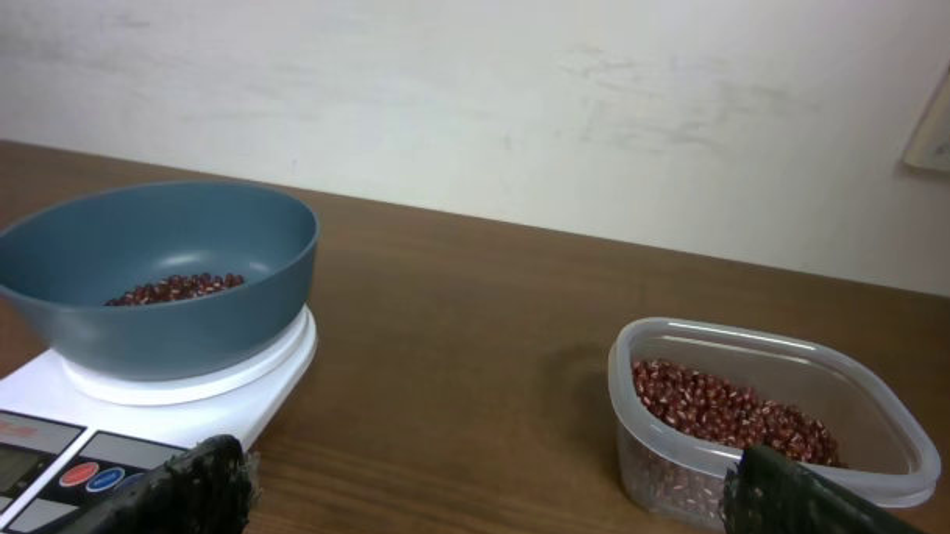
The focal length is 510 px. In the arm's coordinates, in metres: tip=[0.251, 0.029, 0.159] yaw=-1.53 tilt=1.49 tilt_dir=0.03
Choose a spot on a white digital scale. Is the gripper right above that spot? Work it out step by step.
White digital scale: at (95, 427)
Spot straight below the gripper: below the image
Error right in the image: about -0.204 m
Error up in the image: about 0.132 m
Image right, in the arm's axes = (cos(yaw), sin(yaw)) = (cos(-1.53), sin(-1.53)) = (0.041, -0.999)
Image up, in the arm's axes = (-sin(yaw), cos(yaw)) = (0.999, 0.041)
Move = error right * image right + error up * image up = -0.204 * (0.041, -0.999) + 0.132 * (0.999, 0.041) = (0.124, 0.209) m
Target = tip + move = (0.251, 0.029) + (0.124, 0.209) = (0.375, 0.238) m
Distance to move = sqrt(0.124^2 + 0.209^2) = 0.243 m
Lined up (within 0.02 m)? 0.243 >= 0.02, so no
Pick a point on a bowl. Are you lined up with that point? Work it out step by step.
Bowl: at (127, 236)
Spot straight below the gripper: below the image
Error right in the image: about -0.249 m
Error up in the image: about 0.252 m
Image right, in the arm's axes = (cos(yaw), sin(yaw)) = (cos(-1.53), sin(-1.53)) = (0.041, -0.999)
Image up, in the arm's axes = (-sin(yaw), cos(yaw)) = (0.999, 0.041)
Move = error right * image right + error up * image up = -0.249 * (0.041, -0.999) + 0.252 * (0.999, 0.041) = (0.242, 0.259) m
Target = tip + move = (0.251, 0.029) + (0.242, 0.259) = (0.493, 0.288) m
Distance to move = sqrt(0.242^2 + 0.259^2) = 0.354 m
Lined up (within 0.02 m)? 0.354 >= 0.02, so no
